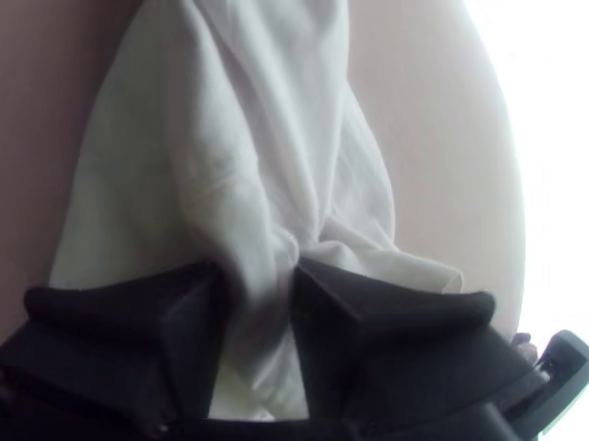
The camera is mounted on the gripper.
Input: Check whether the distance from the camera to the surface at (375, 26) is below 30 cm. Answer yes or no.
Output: yes
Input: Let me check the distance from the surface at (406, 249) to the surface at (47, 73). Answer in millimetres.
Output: 252 mm
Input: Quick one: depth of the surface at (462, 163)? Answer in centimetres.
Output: 23.5 cm
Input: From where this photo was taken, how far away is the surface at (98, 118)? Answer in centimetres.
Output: 10.0 cm
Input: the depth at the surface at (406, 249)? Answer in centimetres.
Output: 19.3 cm
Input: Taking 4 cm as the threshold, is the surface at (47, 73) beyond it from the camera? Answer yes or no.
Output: yes
